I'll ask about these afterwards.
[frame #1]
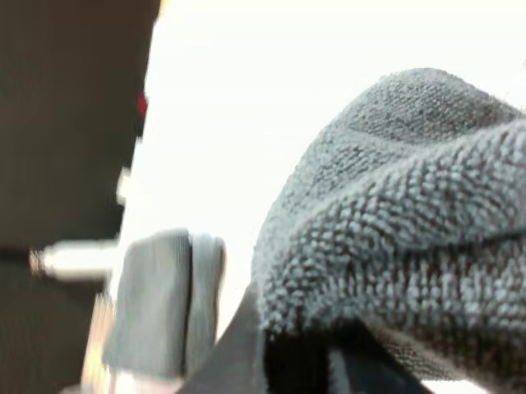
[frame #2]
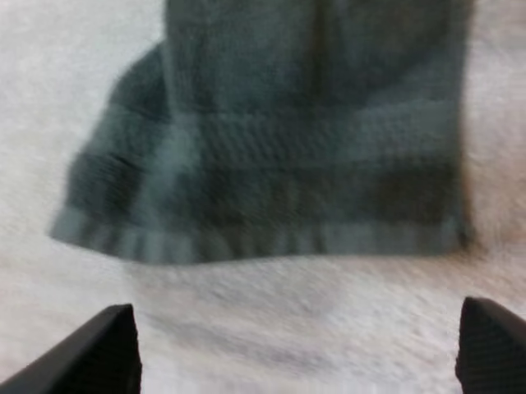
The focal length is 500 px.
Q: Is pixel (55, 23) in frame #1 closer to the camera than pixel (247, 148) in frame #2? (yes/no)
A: No
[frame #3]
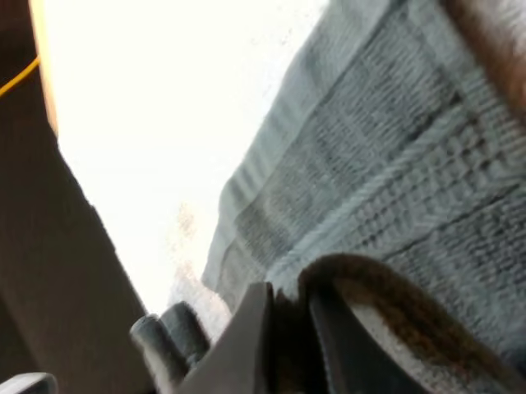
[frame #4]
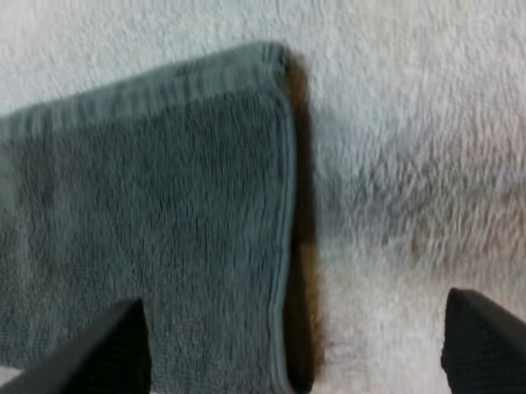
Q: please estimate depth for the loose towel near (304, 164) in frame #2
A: 26.3 cm
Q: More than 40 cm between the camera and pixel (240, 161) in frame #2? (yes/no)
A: No
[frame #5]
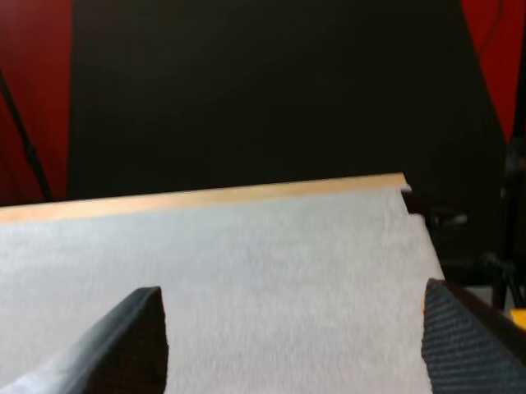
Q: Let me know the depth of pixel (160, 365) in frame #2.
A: 32.9 cm
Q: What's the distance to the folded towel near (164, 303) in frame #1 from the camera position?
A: 46.8 cm
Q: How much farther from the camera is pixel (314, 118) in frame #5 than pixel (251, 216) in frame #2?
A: 108.8 cm
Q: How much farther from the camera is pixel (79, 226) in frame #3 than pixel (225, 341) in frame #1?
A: 97.9 cm
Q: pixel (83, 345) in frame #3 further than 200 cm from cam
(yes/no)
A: No
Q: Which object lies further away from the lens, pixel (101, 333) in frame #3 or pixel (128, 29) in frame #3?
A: Pixel (101, 333) in frame #3
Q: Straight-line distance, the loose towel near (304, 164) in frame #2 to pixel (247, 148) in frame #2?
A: 3.4 cm
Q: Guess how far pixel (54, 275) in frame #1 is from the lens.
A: 111.0 cm
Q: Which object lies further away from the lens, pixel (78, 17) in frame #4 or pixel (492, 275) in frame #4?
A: Pixel (78, 17) in frame #4
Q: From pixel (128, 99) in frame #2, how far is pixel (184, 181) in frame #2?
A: 7.0 cm
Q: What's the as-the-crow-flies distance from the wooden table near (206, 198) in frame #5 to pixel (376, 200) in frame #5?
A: 29.9 cm
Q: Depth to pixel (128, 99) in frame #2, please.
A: 31.7 cm
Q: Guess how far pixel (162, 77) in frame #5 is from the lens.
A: 134.6 cm
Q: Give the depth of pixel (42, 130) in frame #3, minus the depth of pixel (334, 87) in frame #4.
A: 82.8 cm
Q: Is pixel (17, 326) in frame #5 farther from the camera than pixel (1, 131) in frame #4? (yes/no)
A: Yes
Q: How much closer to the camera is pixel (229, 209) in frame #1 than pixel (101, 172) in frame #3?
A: 8.9 cm
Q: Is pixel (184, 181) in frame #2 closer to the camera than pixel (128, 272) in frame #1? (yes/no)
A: Yes
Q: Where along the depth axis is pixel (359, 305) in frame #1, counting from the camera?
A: 8.6 cm
